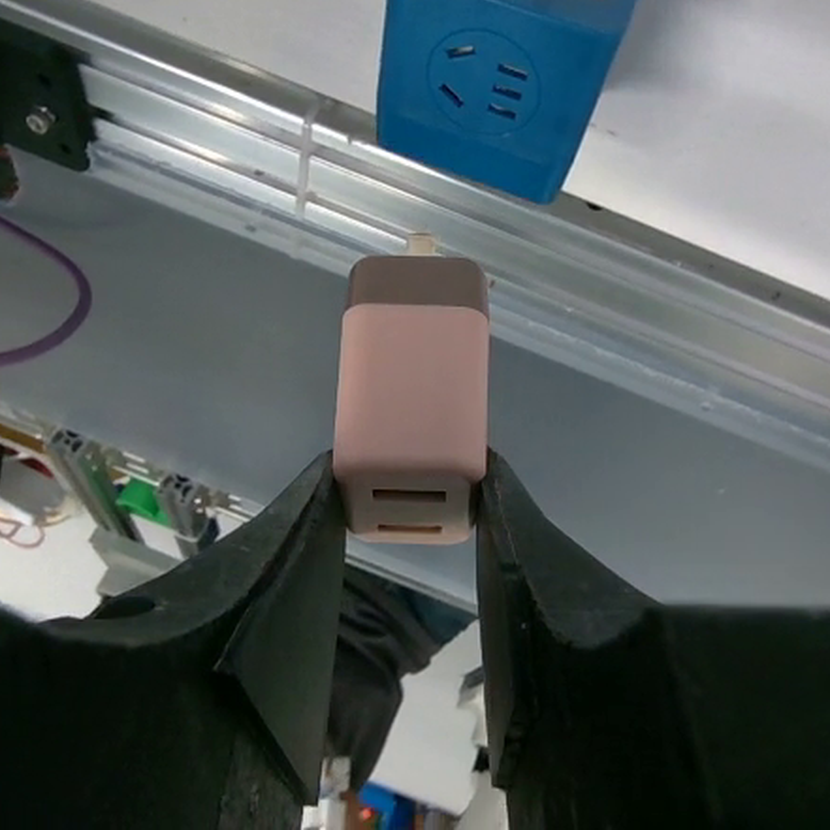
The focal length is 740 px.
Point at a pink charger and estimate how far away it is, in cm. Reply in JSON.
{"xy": [409, 462], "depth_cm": 12.6}
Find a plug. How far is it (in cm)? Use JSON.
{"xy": [505, 15], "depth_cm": 17.6}
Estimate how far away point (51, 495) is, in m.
1.147
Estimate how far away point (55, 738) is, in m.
0.038
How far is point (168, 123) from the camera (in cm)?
33.1
